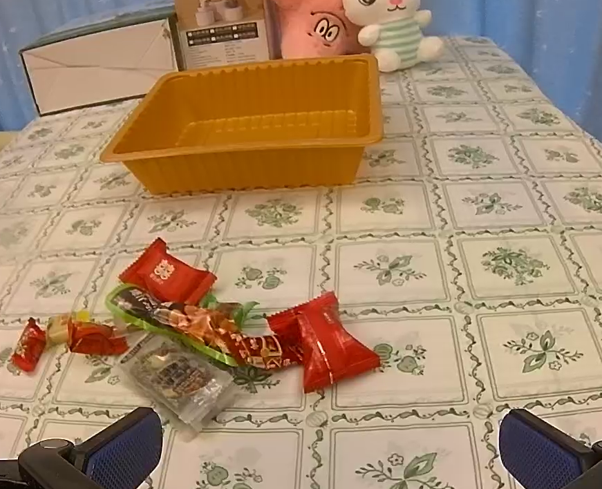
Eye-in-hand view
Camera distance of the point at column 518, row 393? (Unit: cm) About 29.5 centimeters
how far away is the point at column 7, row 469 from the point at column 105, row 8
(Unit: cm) About 122.7 centimeters
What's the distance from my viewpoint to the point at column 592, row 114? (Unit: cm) About 92.9 centimeters
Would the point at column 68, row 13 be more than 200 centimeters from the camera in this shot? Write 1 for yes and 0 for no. 0
